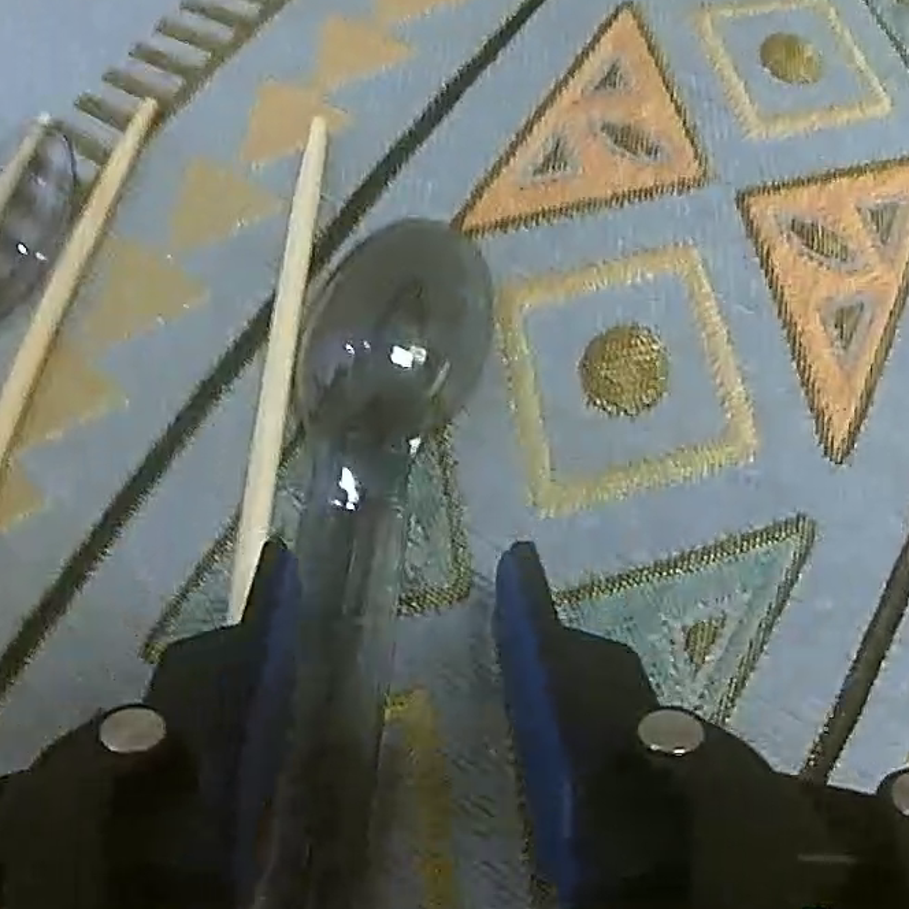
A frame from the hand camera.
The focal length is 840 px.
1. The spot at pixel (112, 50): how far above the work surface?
Approx. 0.0 cm
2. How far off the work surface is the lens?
Approx. 14.4 cm
